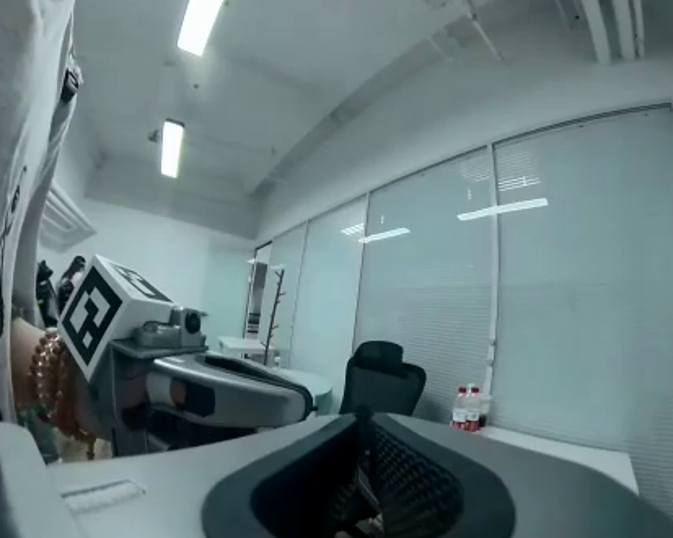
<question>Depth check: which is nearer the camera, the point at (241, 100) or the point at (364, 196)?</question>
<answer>the point at (364, 196)</answer>
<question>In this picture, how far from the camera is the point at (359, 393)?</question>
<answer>1.28m</answer>
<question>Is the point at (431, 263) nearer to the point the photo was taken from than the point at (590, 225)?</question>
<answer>no</answer>
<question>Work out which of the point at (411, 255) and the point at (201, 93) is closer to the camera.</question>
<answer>the point at (411, 255)</answer>
